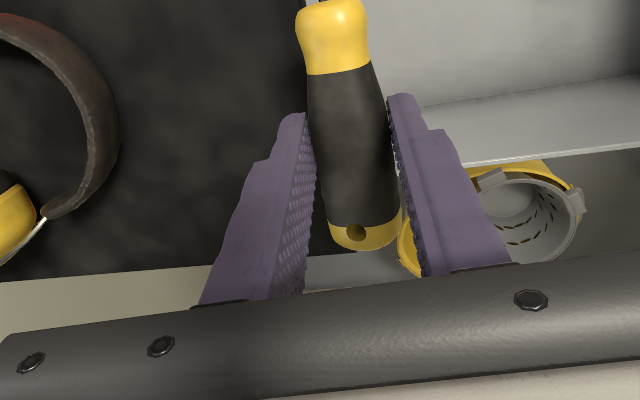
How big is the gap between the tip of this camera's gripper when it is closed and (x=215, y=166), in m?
0.115

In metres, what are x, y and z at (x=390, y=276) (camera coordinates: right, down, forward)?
(0.213, 0.231, 1.428)

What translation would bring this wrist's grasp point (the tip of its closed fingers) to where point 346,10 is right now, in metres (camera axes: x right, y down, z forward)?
(-0.004, -0.036, -0.040)

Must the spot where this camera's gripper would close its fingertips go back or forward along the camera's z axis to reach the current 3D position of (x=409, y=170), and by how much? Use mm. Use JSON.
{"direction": "back", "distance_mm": 69}

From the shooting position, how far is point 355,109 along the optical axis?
178mm

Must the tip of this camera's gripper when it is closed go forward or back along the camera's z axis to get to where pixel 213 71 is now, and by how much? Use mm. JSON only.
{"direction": "forward", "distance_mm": 53}

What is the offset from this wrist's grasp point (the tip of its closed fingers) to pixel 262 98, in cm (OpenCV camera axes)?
(-4.5, -2.6, 5.6)

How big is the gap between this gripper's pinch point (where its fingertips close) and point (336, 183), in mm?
28

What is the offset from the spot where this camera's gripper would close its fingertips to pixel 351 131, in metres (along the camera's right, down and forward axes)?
(-0.001, 0.004, -0.025)

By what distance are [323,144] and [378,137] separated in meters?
0.022

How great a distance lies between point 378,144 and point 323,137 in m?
0.022

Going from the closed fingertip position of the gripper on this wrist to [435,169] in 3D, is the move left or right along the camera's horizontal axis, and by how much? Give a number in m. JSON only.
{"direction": "right", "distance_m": 0.019}

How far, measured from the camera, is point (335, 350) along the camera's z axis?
0.069 metres

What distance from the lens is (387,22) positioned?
37.4 centimetres

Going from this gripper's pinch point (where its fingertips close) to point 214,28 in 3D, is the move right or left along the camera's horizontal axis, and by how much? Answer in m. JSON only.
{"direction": "left", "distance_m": 0.068}

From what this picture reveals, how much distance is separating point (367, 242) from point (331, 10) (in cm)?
9.4

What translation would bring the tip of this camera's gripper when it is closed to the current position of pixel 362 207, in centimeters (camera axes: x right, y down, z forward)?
(0.4, 3.4, -1.1)

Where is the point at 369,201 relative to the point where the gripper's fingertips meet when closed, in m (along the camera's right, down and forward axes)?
(0.007, 0.031, -0.013)

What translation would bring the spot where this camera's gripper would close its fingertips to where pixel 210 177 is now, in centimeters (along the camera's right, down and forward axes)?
(-8.2, 1.7, 8.9)

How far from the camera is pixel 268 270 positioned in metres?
0.109
